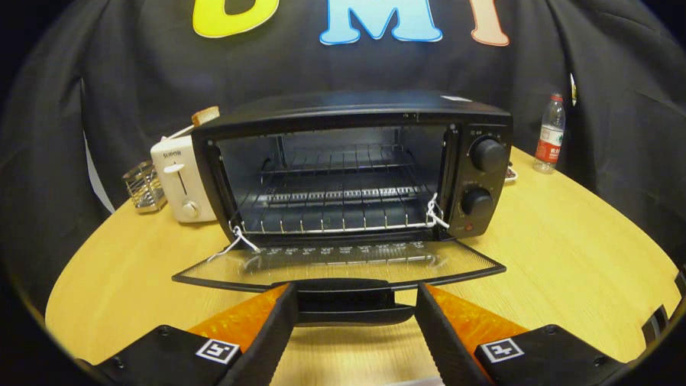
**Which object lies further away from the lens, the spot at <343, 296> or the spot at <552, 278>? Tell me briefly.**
Farther: the spot at <552, 278>

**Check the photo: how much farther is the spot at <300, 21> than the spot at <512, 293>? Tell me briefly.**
Roughly 317 millimeters.

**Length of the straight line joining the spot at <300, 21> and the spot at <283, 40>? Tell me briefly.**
Approximately 82 millimeters.

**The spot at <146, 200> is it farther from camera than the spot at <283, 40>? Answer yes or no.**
no

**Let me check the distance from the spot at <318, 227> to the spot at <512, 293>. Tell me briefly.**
Just about 245 millimeters.

